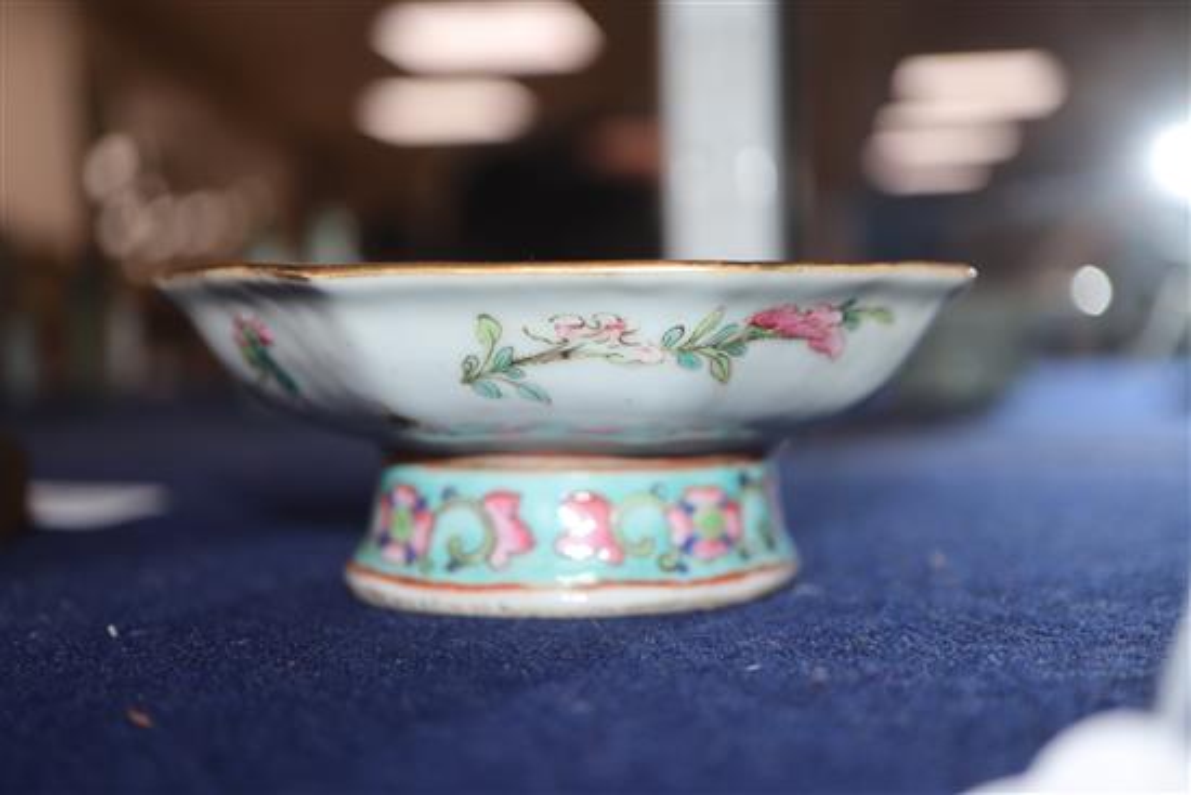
Q1. From this vantage point, how far off is the bowl foot? Reply in plain English.
A1. Relative to the camera, the bowl foot sits at a depth of 41 cm.

Q2. Estimate the camera's range to the footed porcelain dish. Reply in plain English.
A2. The photo places the footed porcelain dish at a depth of 40 cm.

Q3. how far away is the bowl rim from the camera in this shot
Reply in plain English.
A3. The distance from the camera to the bowl rim is 37 cm.

Q4. Give me the range from the camera to the point at (334, 323). Reply in plain English.
A4. As far as I can tell, the point at (334, 323) is 39 cm from the camera.

